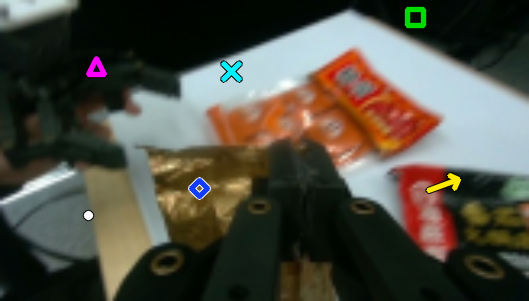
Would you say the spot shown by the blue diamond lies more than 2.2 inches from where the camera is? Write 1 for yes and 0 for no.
1
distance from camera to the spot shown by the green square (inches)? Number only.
52.7
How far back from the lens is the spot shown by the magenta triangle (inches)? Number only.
9.9
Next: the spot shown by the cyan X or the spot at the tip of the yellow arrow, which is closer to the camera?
spot at the tip of the yellow arrow
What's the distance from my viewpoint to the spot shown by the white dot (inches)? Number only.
41.1
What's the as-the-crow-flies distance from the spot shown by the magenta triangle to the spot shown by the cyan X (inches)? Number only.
9.6
